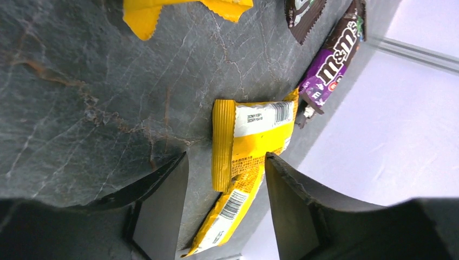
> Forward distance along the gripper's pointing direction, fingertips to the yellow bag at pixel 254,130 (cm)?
2.4 cm
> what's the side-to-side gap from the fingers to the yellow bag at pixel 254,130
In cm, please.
2.0 cm right
